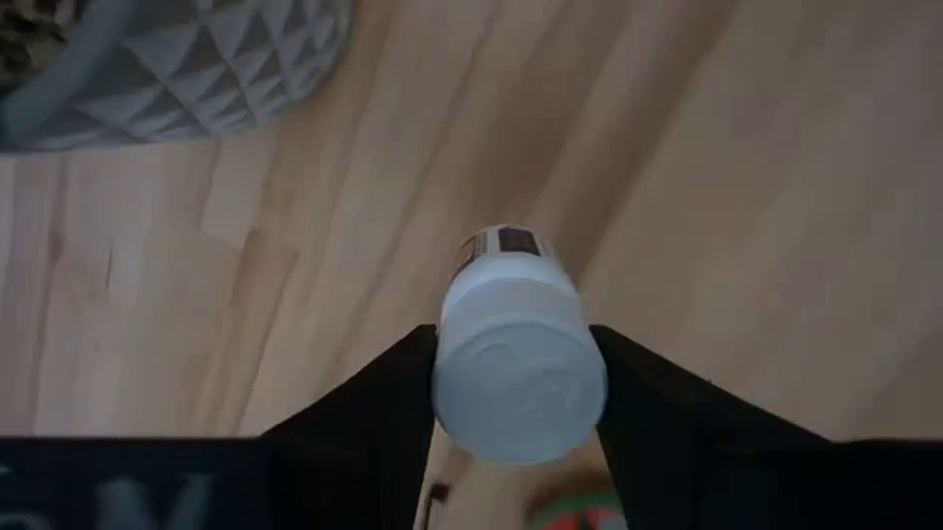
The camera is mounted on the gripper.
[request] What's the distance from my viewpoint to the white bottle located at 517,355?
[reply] 86 mm
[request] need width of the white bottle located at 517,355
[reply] 30 mm
